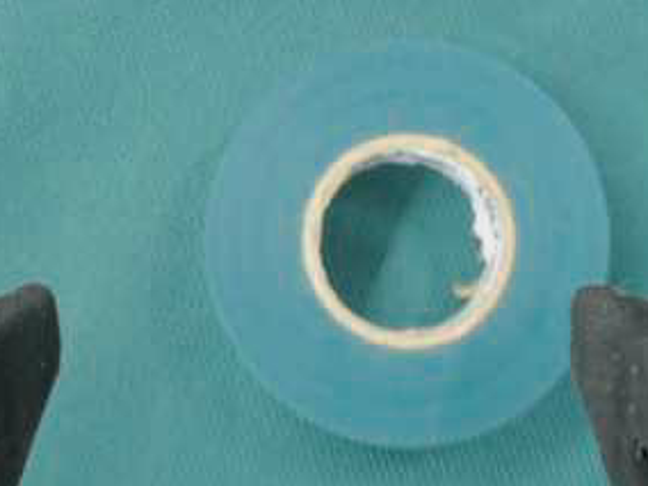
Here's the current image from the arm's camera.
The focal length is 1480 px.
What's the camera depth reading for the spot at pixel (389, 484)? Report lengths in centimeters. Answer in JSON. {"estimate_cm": 26.2}
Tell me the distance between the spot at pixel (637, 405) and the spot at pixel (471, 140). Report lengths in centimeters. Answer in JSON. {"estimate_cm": 12.4}
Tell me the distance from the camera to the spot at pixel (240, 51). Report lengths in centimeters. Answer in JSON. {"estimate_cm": 26.4}
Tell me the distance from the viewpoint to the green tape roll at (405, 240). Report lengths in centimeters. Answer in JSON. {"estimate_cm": 26.1}
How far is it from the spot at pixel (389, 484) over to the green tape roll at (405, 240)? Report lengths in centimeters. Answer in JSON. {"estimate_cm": 4.3}
